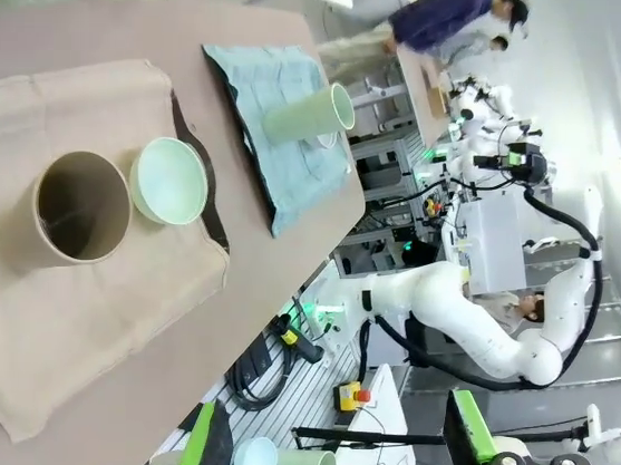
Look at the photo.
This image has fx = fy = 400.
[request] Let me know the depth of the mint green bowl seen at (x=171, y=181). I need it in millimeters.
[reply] 492 millimeters.
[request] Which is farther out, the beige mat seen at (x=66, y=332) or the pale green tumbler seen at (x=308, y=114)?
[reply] The pale green tumbler.
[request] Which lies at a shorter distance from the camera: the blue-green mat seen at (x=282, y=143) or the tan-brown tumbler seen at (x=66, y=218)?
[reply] The tan-brown tumbler.
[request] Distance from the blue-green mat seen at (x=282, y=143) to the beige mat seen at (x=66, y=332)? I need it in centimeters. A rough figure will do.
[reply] 54 centimeters.
